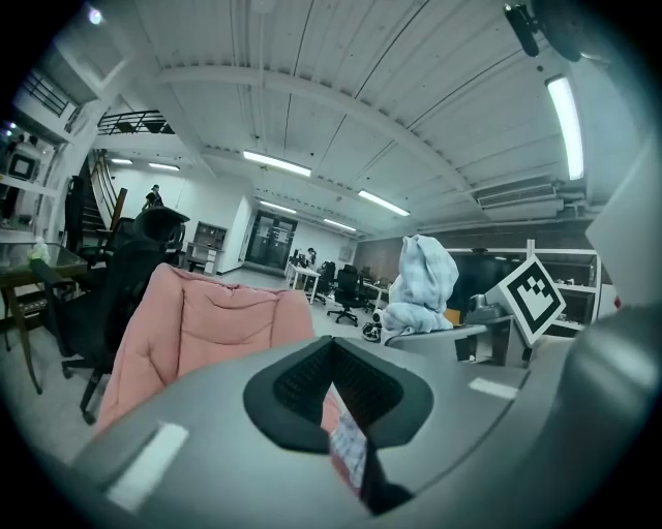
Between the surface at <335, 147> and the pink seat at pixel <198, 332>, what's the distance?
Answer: About 296cm apart.
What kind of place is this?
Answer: A large open office or workshop
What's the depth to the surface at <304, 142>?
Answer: Its depth is about 231cm.
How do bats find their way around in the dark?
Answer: Most bats make high-pitched calls and listen for the echoes, which is called echolocation.
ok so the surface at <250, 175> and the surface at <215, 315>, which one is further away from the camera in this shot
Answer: Looks like the surface at <250, 175>.
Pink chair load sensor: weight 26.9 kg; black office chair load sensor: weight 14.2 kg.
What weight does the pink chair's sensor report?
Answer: 26.9 kg
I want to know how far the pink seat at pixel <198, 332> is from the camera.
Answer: It's about 45cm away.
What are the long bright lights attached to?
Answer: The ceiling
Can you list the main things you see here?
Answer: There are a pink padded chair, several black office chairs, desks, a pale blue cloth item, a black-and-white square marker, a staircase and ceiling lights.
